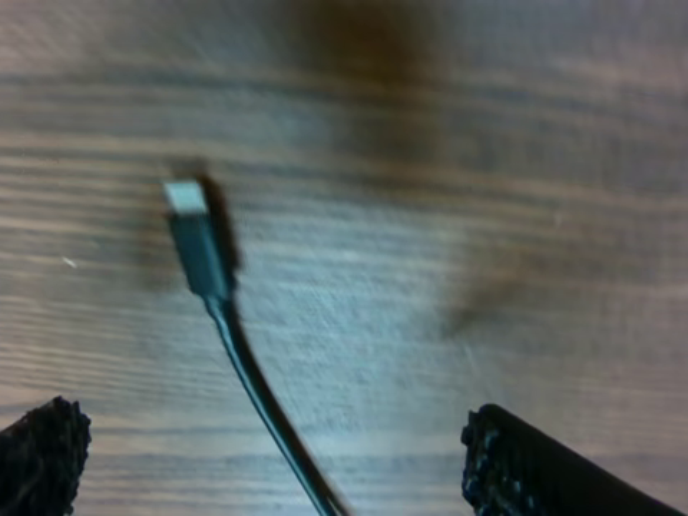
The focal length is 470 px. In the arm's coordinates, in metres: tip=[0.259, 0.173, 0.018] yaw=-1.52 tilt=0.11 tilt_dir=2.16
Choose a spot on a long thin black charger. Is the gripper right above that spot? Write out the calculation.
Long thin black charger: pixel (199, 234)
Going straight down, the gripper lands at: (293, 344)
Gap right in the picture ≈ -0.020 m
Gap up in the picture ≈ 0.032 m
Picture right, in the arm's axes = (cos(yaw), sin(yaw)) = (cos(-1.52), sin(-1.52)) = (0.051, -0.999)
Picture up, in the arm's axes = (-sin(yaw), cos(yaw)) = (0.999, 0.051)
Move = gap right × picture right + gap up × picture up = -0.020 × (0.051, -0.999) + 0.032 × (0.999, 0.051) = (0.031, 0.022) m
Target = tip + move = (0.259, 0.173) + (0.031, 0.022) = (0.290, 0.195) m
Length of the move = √(0.031² + 0.022²) = 0.038 m
Lined up (within 0.02 m)? 0.038 ≥ 0.02, so no
